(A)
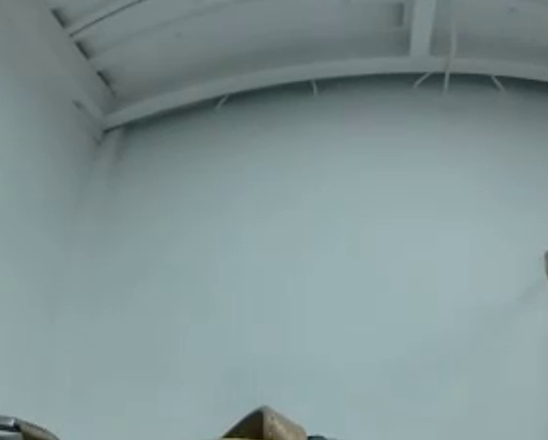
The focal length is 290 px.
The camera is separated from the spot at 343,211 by 1.32m.
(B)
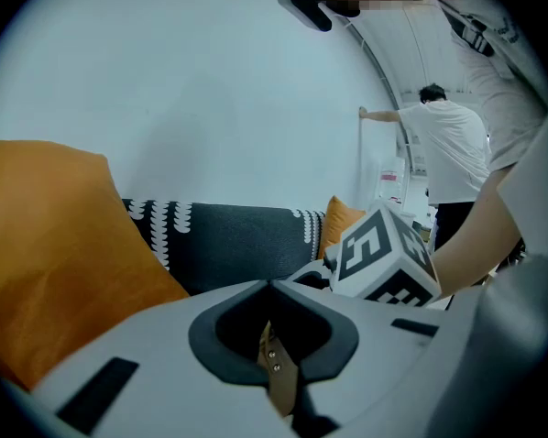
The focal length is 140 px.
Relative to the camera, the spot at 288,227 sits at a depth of 0.63m.
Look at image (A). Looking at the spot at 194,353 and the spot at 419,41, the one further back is the spot at 419,41.
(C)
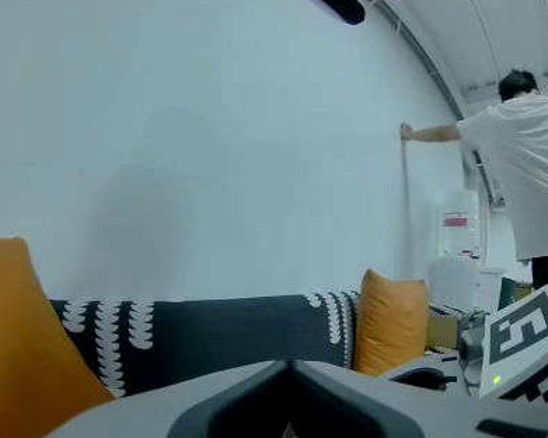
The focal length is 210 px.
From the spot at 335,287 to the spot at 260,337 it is 0.36m.
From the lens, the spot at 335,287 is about 0.72m away.
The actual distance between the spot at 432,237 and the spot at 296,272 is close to 1.15m.
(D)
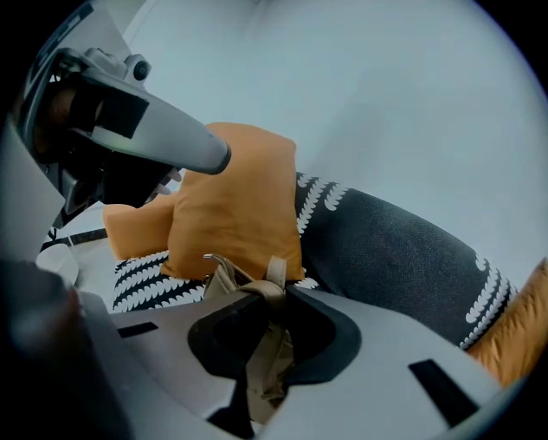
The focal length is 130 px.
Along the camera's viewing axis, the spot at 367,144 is 0.34m out.
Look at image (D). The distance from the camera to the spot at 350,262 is 0.35m.
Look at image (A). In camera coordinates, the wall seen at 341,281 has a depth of 1.14m.
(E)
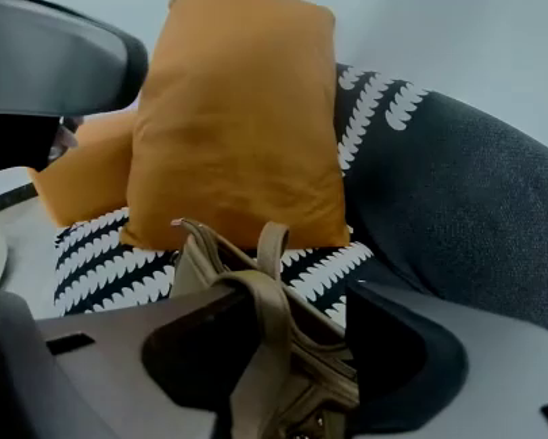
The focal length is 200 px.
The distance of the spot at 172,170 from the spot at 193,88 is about 0.13m.
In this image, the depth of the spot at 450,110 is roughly 0.23m.
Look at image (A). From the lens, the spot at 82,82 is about 1.69m away.
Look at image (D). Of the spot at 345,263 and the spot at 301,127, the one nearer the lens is the spot at 345,263.
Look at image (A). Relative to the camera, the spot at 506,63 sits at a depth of 1.40m.
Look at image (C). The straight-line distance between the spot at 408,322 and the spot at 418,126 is 1.35m.
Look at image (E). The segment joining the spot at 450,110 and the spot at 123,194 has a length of 0.64m.
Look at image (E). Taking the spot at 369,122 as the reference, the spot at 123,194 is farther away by 0.06m.
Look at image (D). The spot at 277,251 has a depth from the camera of 0.38m.
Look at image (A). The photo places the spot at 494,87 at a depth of 1.57m.
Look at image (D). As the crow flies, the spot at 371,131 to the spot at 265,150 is 0.36m.
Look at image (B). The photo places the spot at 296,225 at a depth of 0.66m.
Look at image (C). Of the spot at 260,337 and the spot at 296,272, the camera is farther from the spot at 296,272.
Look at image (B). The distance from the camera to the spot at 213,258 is 0.43m.
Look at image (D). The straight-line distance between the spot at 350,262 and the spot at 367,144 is 0.38m.
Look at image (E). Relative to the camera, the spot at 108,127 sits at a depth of 0.33m.
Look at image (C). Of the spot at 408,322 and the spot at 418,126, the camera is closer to the spot at 408,322.
